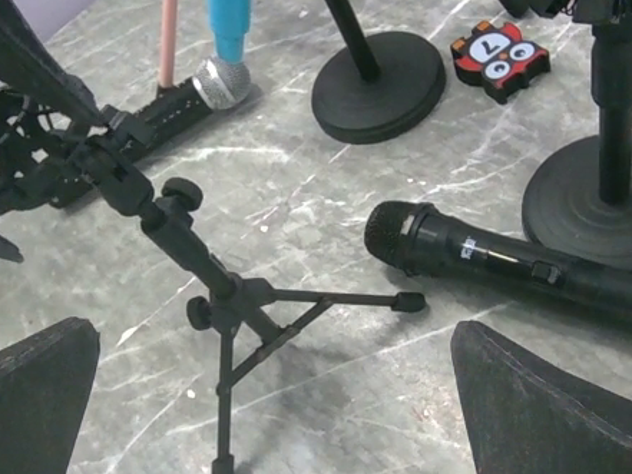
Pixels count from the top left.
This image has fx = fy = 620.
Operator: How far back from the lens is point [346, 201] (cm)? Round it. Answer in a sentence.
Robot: Point [346, 201] has a depth from the camera of 49 centimetres.
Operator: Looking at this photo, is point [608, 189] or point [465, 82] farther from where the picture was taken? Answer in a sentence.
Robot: From the camera's viewpoint, the farther of point [608, 189] and point [465, 82] is point [465, 82].
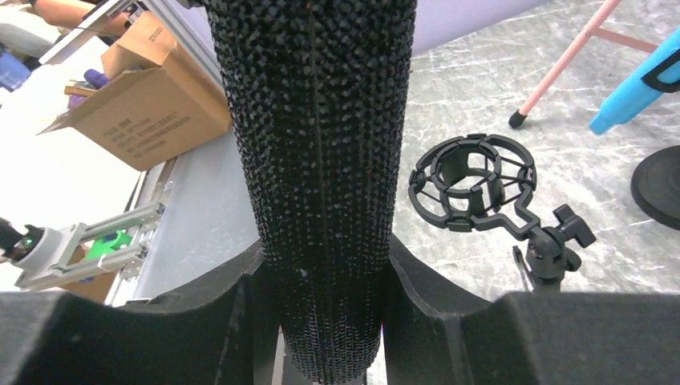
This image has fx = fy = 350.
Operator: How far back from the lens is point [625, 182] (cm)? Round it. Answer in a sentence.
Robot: Point [625, 182] has a depth from the camera of 42 centimetres.
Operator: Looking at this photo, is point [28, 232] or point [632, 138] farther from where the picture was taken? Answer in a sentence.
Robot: From the camera's viewpoint, the farther of point [28, 232] and point [632, 138] is point [28, 232].
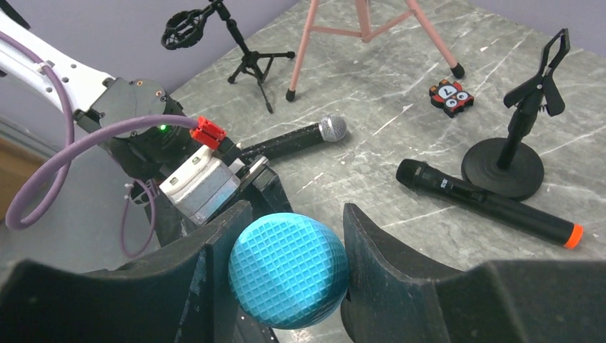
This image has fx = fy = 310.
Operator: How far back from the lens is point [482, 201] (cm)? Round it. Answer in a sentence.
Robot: Point [482, 201] has a depth from the camera of 43 centimetres.
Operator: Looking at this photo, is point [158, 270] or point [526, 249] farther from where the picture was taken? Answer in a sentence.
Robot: From the camera's viewpoint, the farther of point [158, 270] and point [526, 249] is point [526, 249].
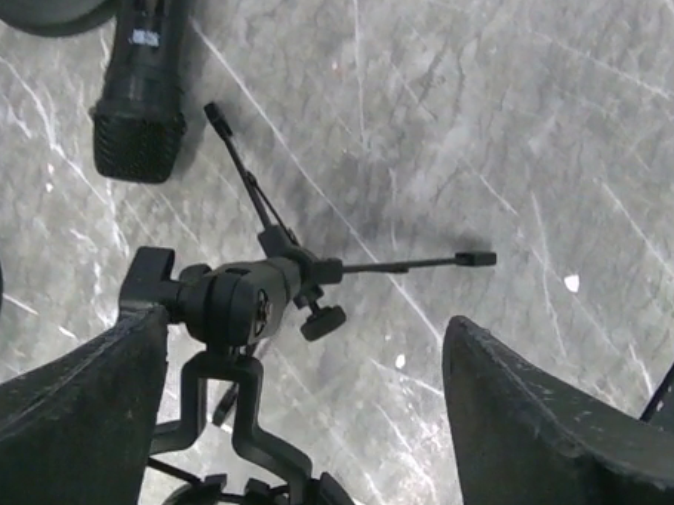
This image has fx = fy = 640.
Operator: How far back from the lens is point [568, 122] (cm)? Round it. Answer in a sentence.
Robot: Point [568, 122] has a depth from the camera of 36 centimetres.
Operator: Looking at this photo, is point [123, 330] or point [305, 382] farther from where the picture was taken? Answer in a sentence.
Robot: From the camera's viewpoint, the farther of point [123, 330] and point [305, 382] is point [305, 382].
